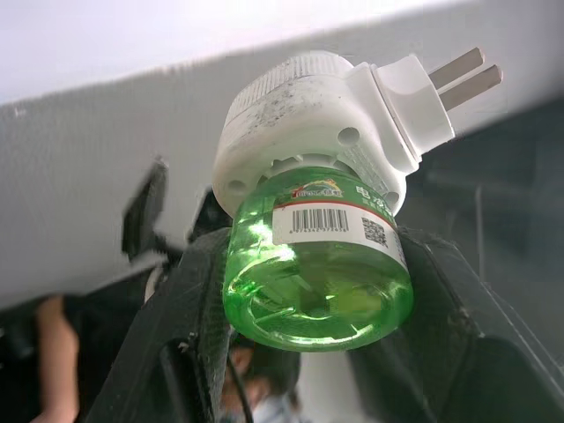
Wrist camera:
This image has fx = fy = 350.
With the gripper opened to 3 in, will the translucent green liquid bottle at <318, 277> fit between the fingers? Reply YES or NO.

YES.

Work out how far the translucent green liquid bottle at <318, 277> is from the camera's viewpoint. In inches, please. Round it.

About 3 in.

